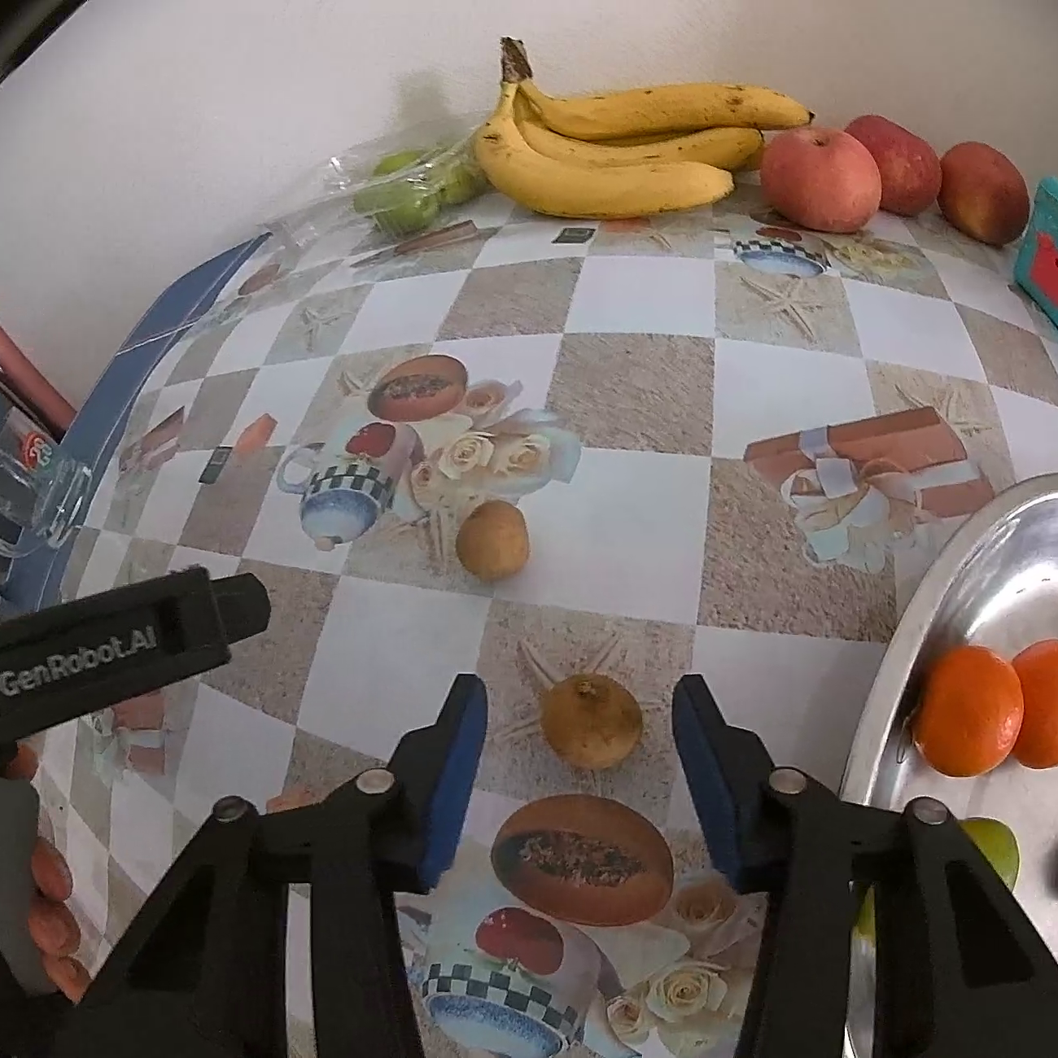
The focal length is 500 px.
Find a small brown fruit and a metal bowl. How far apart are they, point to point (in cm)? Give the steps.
Small brown fruit: at (592, 723), depth ≈ 12.1 cm
Metal bowl: at (985, 570), depth ≈ 11.3 cm
Difference in the image plane ≈ 12.5 cm
Depth difference = 12.1 - 11.3 = 0.8 cm
Total distance = √(difference in the image plane² + depth difference²) = √(12.5² + 0.8²) = 12.5 cm
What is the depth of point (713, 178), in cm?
21.4
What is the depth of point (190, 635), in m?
0.075
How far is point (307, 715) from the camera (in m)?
0.158
